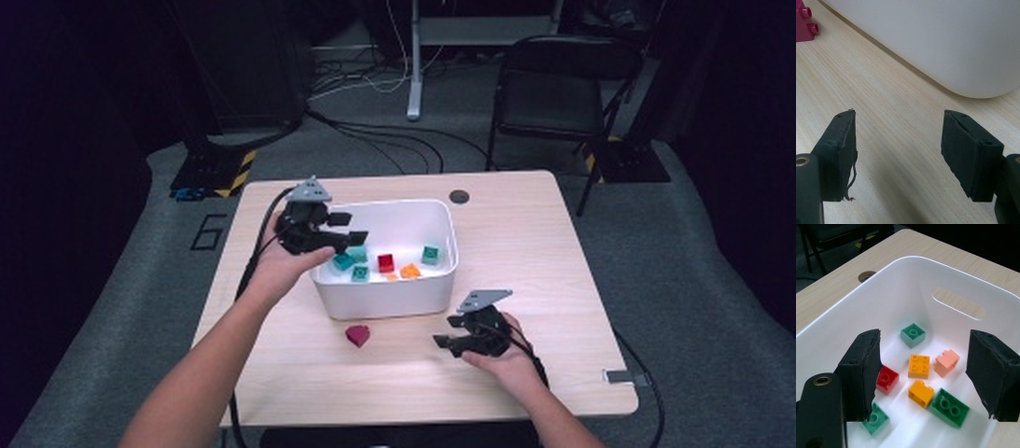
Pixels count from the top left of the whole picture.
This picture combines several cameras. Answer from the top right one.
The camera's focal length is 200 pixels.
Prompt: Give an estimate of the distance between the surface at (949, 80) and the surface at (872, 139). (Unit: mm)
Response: 62 millimetres

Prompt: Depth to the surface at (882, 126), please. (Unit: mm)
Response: 138 millimetres

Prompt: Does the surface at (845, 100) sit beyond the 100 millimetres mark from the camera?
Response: Yes

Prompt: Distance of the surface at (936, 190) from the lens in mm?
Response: 117 millimetres

